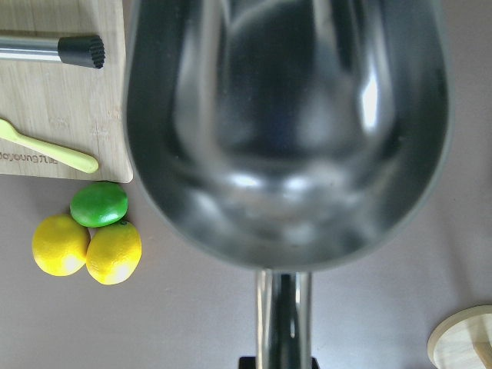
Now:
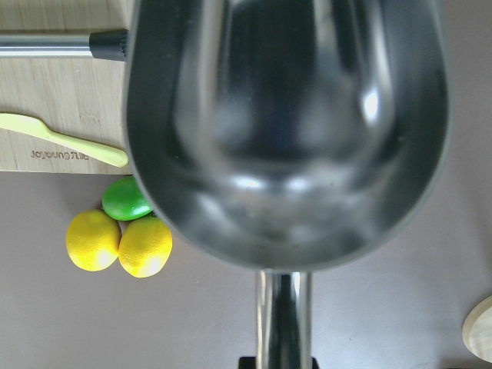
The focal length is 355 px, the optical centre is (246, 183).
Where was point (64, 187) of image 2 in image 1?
[32, 189]
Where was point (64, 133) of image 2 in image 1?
[32, 136]
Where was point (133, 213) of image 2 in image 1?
[101, 220]
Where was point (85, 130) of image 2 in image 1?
[54, 134]
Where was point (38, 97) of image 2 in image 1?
[5, 98]
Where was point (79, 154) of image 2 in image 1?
[48, 158]
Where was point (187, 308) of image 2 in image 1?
[156, 314]
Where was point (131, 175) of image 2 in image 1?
[103, 181]
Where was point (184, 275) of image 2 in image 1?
[153, 282]
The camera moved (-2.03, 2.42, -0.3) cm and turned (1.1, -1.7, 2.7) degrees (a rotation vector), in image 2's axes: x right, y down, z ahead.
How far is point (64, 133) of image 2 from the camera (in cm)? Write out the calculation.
In image 1: (32, 136)
Lens distortion: small
With the camera's turn undone = (32, 136) rotated by (-1.1, 1.7, -2.7) degrees = (45, 153)
Disparity in y = 153 - 133 = 20 px
Pixels from centre = 153 - 183 = -30 px
Depth = (focal length * move down - pixels from centre * move ahead) / disparity = (355 * 2.42 - (-30) * (-0.3)) / 20 = (859.1 - 9) / 20 = 850.1 / 20 = 42.5 cm
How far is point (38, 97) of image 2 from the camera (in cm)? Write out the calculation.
In image 1: (5, 98)
Lens distortion: small
With the camera's turn undone = (5, 98) rotated by (-1.1, 1.7, -2.7) degrees = (18, 118)
Disparity in y = 118 - 97 = 21 px
Pixels from centre = 118 - 183 = -65 px
Depth = (focal length * move down - pixels from centre * move ahead) / disparity = (355 * 2.42 - (-65) * (-0.3)) / 21 = (859.1 - 19.5) / 21 = 839.6 / 21 = 40.0 cm
